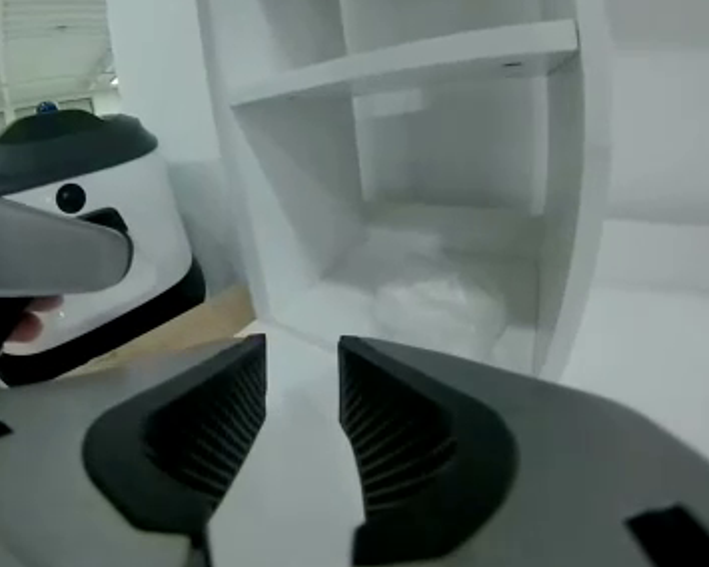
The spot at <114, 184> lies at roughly 444 mm from the camera.
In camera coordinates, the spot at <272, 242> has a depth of 313 mm.
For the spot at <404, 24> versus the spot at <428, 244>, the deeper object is the spot at <428, 244>.
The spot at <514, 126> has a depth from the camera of 345 mm.
